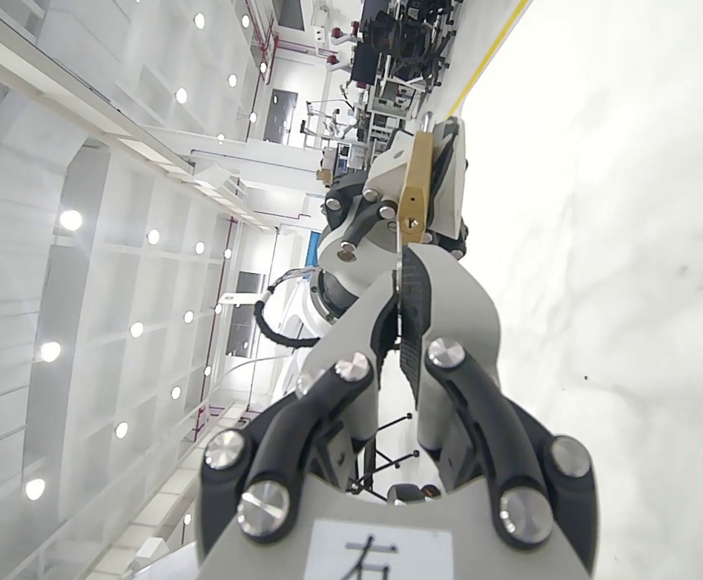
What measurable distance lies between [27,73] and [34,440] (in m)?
3.248

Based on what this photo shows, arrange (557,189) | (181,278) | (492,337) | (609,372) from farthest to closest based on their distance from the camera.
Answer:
(181,278) → (557,189) → (609,372) → (492,337)

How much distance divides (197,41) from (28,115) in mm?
2690

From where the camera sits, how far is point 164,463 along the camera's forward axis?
5.498m

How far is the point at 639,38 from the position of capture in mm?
223

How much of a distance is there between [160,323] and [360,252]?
5.716 metres

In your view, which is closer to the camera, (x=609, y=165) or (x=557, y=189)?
(x=609, y=165)

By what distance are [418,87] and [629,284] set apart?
16.457ft

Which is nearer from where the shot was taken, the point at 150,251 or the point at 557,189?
the point at 557,189

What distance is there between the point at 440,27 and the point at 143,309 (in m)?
5.177

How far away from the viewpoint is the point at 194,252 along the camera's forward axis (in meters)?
6.012

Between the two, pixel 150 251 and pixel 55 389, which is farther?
pixel 150 251

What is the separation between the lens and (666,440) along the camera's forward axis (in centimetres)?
18.8

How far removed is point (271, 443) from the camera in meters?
0.073

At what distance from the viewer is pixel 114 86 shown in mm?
3458

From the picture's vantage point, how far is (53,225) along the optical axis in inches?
130.74

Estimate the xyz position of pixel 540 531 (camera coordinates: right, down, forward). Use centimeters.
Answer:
(2.9, 3.7, 5.2)

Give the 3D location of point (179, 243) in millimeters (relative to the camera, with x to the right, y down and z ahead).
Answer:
(-2564, -712, 5462)

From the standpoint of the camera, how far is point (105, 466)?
437.9cm

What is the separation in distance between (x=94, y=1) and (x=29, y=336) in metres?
3.063

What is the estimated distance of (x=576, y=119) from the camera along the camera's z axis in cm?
29.6

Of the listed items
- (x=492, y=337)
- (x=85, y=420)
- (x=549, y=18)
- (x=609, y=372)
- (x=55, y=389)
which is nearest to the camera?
(x=492, y=337)

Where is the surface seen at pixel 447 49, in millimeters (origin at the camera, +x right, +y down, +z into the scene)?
(1137, -2836, 3876)
